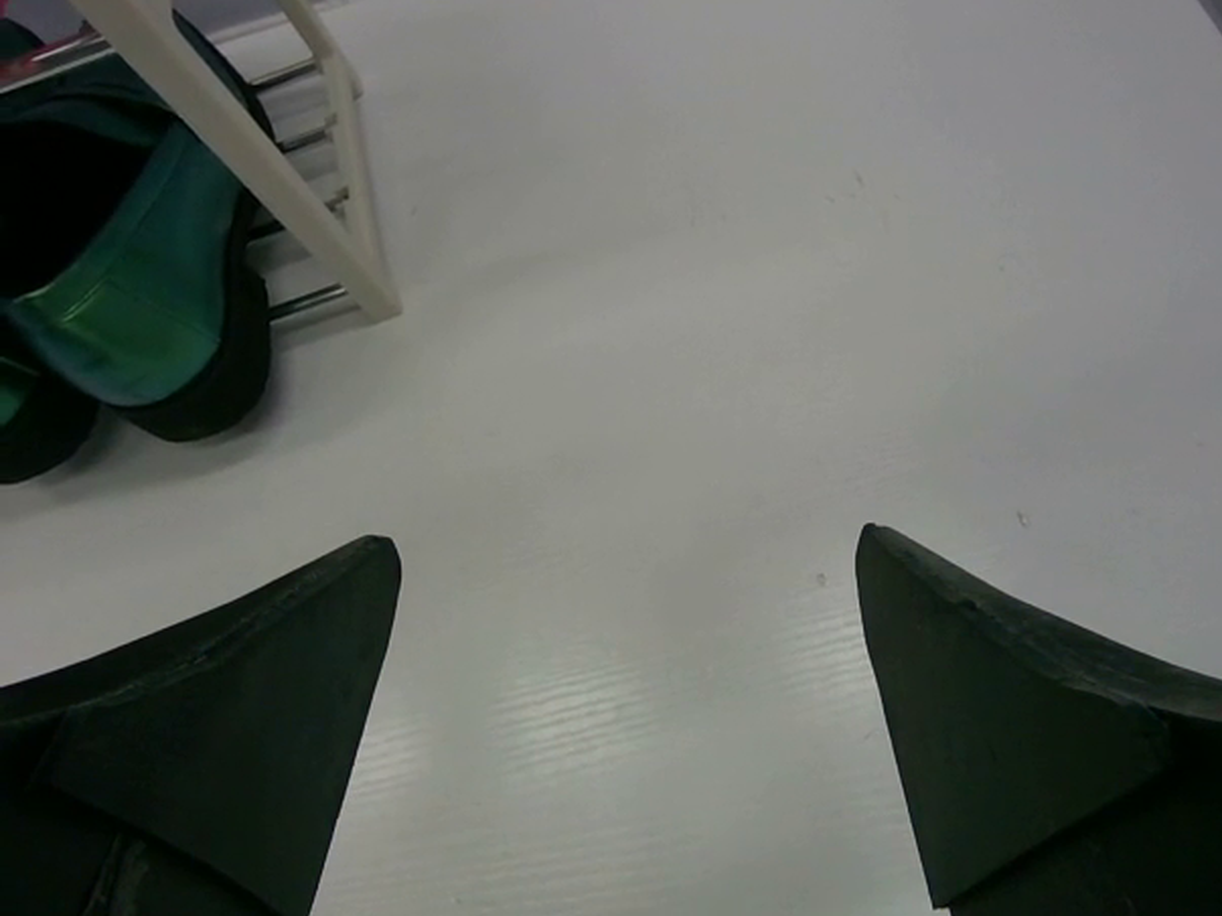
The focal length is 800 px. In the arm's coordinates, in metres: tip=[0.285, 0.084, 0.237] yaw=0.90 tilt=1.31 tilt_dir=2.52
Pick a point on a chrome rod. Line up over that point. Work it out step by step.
Chrome rod: at (327, 294)
Where the gripper would land: (738, 700)
Gap right in the image ≈ -0.202 m
Gap up in the image ≈ 0.208 m
Image right, in the arm's axes = (cos(yaw), sin(yaw)) = (cos(0.90), sin(0.90)) = (0.622, 0.783)
Image up, in the arm's axes = (-sin(yaw), cos(yaw)) = (-0.783, 0.622)
Move = gap right × image right + gap up × image up = -0.202 × (0.622, 0.783) + 0.208 × (-0.783, 0.622) = (-0.289, -0.029) m
Goal = tip + move = (0.285, 0.084) + (-0.289, -0.029) = (-0.004, 0.055) m
Length of the move = √((-0.289)² + (-0.029)²) = 0.290 m
Lined up before the move (within 0.02 m)? 0.290 ≥ 0.02, so no
